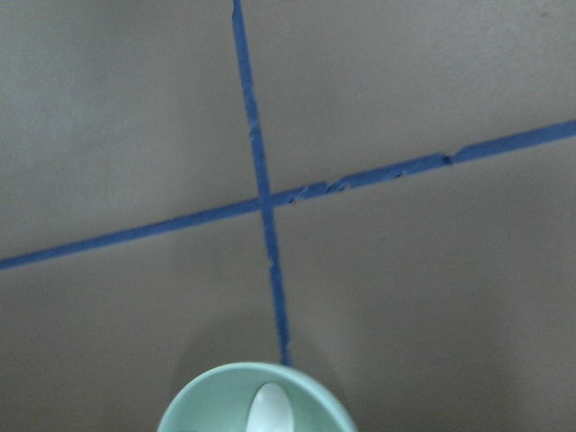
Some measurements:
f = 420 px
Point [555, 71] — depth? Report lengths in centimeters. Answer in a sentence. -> The camera is separated from point [555, 71] by 24.3 cm.
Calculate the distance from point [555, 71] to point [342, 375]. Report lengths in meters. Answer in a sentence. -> In the real scene, point [555, 71] and point [342, 375] are separated by 0.224 m, point to point.
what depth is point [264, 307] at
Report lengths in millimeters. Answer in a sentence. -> The camera sees point [264, 307] at a depth of 286 mm.
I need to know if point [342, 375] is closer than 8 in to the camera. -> no
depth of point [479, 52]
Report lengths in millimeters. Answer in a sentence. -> The distance from the camera to point [479, 52] is 259 mm.
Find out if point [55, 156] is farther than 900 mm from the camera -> no
